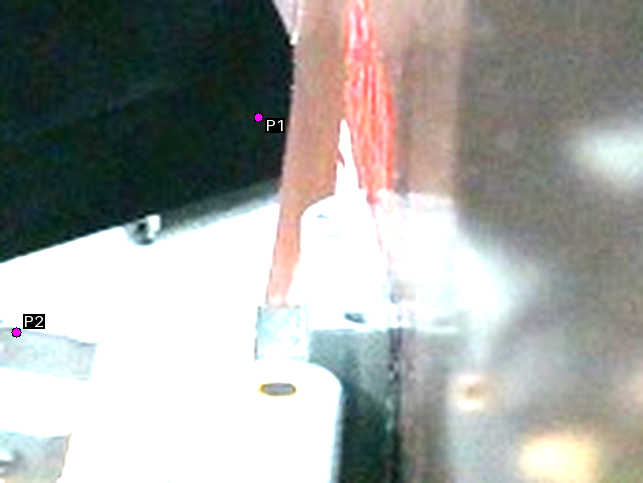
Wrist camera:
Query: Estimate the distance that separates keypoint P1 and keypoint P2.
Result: I'd say 1.24 m.
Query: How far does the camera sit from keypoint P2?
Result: The depth is 0.33 m.
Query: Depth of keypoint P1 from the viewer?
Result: Approximately 1.54 m.
